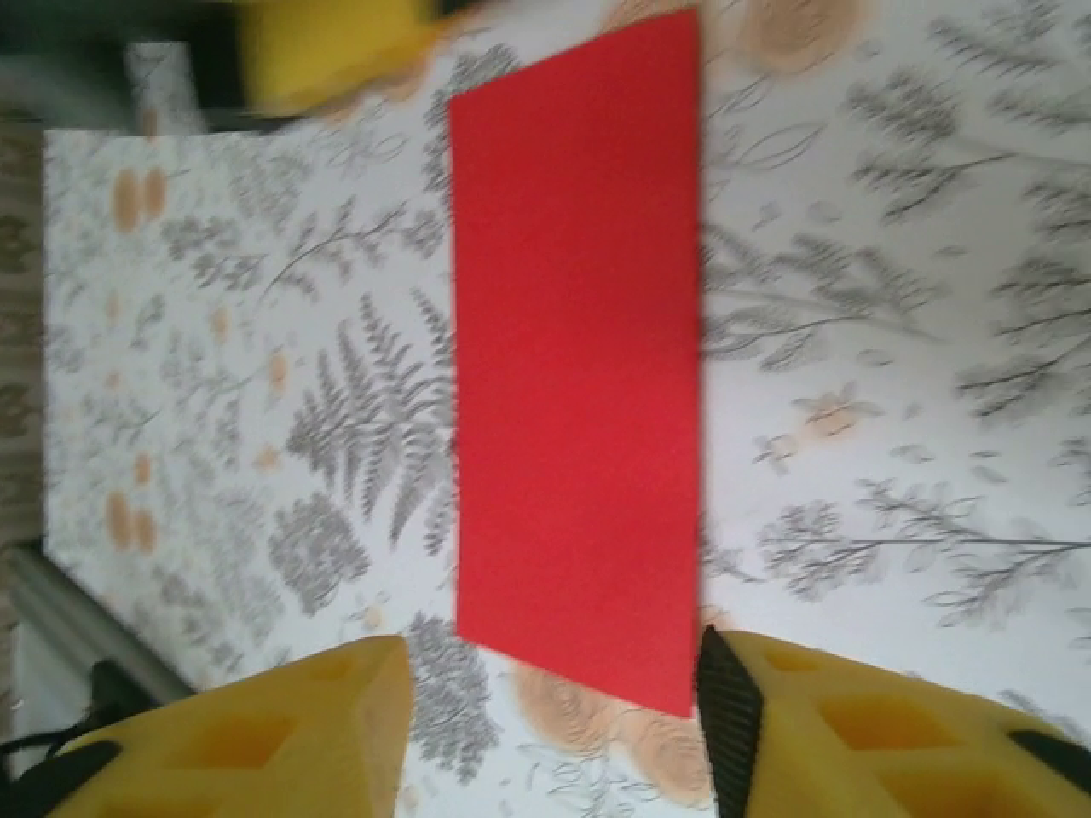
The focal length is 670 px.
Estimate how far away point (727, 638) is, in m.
0.084
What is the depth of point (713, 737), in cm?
8.8
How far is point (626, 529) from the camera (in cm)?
19.7
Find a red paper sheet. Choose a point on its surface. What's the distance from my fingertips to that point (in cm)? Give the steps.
Where the fingertips would meet: at (559, 662), depth ≈ 9.3 cm
Red paper sheet: at (577, 319), depth ≈ 20.4 cm
Forward = object depth - fingertip depth = 20.4 - 9.3 = 11.1 cm
Right of the fingertips ≈ 0.7 cm
Down from the fingertips ≈ -6.3 cm
Total distance = √(forward² + right² + down²) = √(11.1² + 0.7² + (-6.3)²) = 12.8 cm
